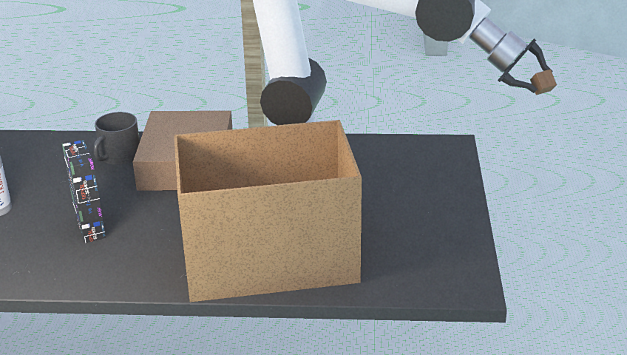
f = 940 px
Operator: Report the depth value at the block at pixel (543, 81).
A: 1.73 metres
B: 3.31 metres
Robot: A
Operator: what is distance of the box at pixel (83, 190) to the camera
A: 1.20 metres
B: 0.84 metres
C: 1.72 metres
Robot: C
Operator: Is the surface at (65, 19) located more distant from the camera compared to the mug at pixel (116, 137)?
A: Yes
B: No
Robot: A
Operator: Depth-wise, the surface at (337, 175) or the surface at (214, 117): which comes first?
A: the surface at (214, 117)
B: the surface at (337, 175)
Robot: B
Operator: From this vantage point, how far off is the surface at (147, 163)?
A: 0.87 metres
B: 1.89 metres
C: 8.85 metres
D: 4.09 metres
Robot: B
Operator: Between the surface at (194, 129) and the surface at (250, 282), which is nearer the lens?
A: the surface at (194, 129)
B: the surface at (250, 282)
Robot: B
